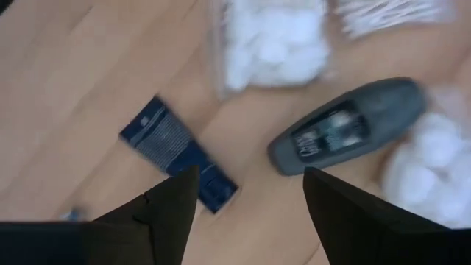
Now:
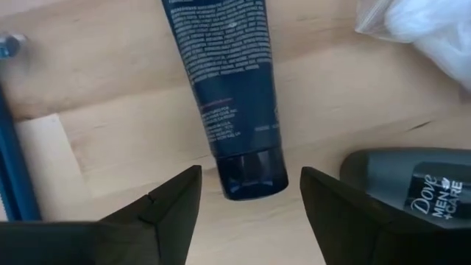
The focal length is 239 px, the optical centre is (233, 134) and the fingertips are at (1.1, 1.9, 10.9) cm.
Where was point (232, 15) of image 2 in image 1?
[163, 132]
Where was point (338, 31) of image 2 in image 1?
[214, 100]
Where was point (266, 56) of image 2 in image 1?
[188, 138]
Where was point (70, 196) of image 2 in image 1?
out of view
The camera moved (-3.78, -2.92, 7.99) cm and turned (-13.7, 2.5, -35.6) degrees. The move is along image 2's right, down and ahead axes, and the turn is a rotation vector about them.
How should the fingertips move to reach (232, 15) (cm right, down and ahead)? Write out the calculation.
In image 1: (163, 132)
Lens distortion: small
Corrected for the turn = (163, 132) rotated by (13.7, -2.5, 35.6) degrees = (181, 30)
Disparity in x = 181 − 232 = -51 px
Pixels from centre = 181 − 233 = -52 px
Depth = (focal length × move right − pixels from centre × move ahead) / disparity = (239 × (-3.78) − (-52) × 7.99) / (-51) = (-903.42 − (-415.48)) / (-51) = -487.94 / (-51) = 9.6 cm
Right of the camera = (x − centre x) × depth / focal length = (232 − 233) × 9.6 / 239 = 0.0 cm
Down from the camera = (y − centre y) × depth / focal length = (15 − 134) × 9.6 / 239 = -4.8 cm
From the fingertips = (right, down, depth) − fingertips = (0.0, -4.8, 9.6) − (1.1, 1.9, 10.9) = (-1.1, -6.7, -1.3) cm
Would the fingertips close on that exact spot? no
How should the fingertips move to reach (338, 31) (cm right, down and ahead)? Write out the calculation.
In image 1: (214, 100)
Lens distortion: small
Corrected for the turn = (214, 100) rotated by (13.7, -2.5, 35.6) degrees = (246, 34)
Disparity in x = 246 − 338 = -92 px
Pixels from centre = 246 − 233 = 13 px
Depth = (focal length × move right − pixels from centre × move ahead) / disparity = (239 × (-3.78) − 13 × 7.99) / (-92) = (-903.42 − 103.87) / (-92) = -1007.29 / (-92) = 10.9 cm
Right of the camera = (x − centre x) × depth / focal length = (338 − 233) × 10.9 / 239 = 4.8 cm
Down from the camera = (y − centre y) × depth / focal length = (31 − 134) × 10.9 / 239 = -4.7 cm
From the fingertips = (right, down, depth) − fingertips = (4.8, -4.7, 10.9) − (1.1, 1.9, 10.9) = (3.7, -6.6, 0.0) cm
Would the fingertips close on that exact spot? no
